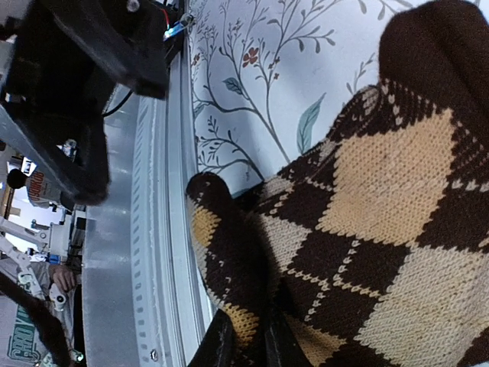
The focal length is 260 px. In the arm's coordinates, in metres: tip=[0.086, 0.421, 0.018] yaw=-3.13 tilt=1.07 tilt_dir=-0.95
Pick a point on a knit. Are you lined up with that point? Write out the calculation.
Knit: at (369, 229)
Going straight down, the gripper lands at: (249, 315)
Gap right in the picture ≈ 0.051 m
Gap up in the picture ≈ 0.026 m
Picture right, in the arm's axes = (cos(yaw), sin(yaw)) = (cos(-3.13), sin(-3.13)) = (-1.000, -0.012)
Picture up, in the arm's axes = (-sin(yaw), cos(yaw)) = (0.012, -1.000)
Move = gap right * picture right + gap up * picture up = 0.051 * (-1.000, -0.012) + 0.026 * (0.012, -1.000) = (-0.051, -0.027) m
Goal = tip + move = (0.086, 0.421) + (-0.051, -0.027) = (0.035, 0.394) m
Distance to move = sqrt((-0.051)^2 + (-0.027)^2) = 0.058 m
Lined up (within 0.02 m)? 0.058 >= 0.02, so no
